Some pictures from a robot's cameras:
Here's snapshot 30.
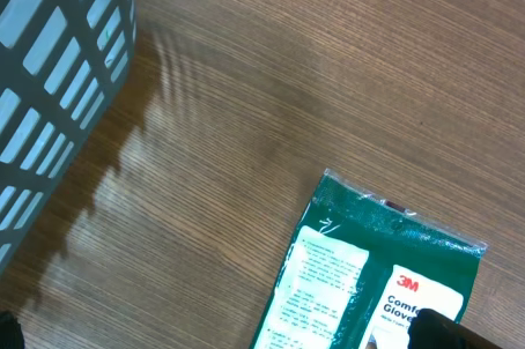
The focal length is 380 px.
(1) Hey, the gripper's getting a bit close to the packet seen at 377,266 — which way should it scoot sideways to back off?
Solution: left
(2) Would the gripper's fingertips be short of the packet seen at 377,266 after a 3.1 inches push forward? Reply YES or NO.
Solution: YES.
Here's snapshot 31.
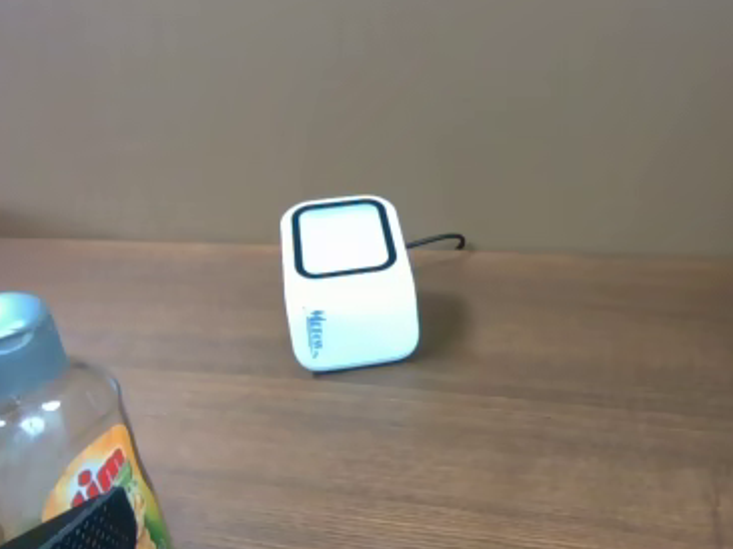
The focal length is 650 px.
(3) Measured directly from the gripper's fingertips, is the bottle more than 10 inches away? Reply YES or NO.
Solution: NO.
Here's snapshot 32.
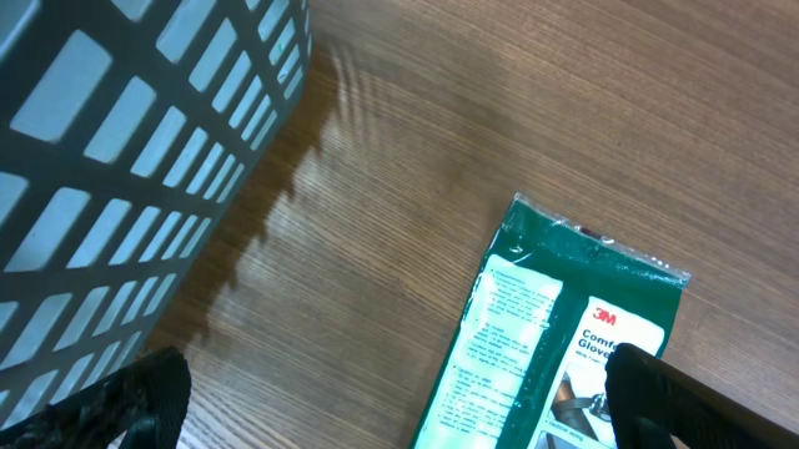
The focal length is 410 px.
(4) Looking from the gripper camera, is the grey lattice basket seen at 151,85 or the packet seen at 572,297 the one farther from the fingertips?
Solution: packet
